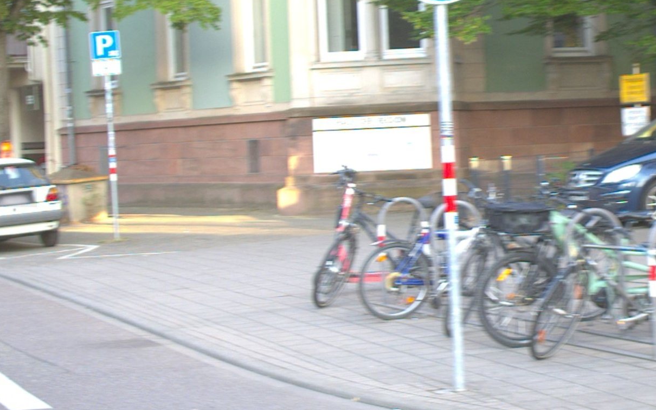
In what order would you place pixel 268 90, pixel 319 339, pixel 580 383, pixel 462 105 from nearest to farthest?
pixel 580 383
pixel 319 339
pixel 462 105
pixel 268 90

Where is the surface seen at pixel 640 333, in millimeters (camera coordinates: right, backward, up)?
(2026, -12003, -832)

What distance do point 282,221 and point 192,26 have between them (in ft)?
16.3

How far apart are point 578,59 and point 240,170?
7124mm

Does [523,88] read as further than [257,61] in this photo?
No

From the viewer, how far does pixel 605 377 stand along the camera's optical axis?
1175 cm

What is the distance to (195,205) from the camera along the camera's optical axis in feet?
125

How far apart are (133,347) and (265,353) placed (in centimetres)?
154

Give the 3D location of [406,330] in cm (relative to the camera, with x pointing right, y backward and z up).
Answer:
(64, -1513, -101)

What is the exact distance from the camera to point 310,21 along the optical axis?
32139 mm

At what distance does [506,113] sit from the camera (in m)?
33.0

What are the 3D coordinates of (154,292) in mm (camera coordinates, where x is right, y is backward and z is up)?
(-1858, -19954, -930)

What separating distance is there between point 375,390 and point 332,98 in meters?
20.4

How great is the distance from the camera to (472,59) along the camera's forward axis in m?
31.7

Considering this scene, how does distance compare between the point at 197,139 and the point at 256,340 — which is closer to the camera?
the point at 256,340

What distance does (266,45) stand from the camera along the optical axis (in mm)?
35947

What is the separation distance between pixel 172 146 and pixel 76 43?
5.38 m

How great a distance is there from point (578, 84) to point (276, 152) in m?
5.91

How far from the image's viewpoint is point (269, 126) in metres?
35.4

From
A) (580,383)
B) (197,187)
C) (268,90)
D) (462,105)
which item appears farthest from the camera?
(197,187)

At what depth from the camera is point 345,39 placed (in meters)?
32.7

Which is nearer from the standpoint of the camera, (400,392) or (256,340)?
(400,392)

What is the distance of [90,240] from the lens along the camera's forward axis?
30465 millimetres
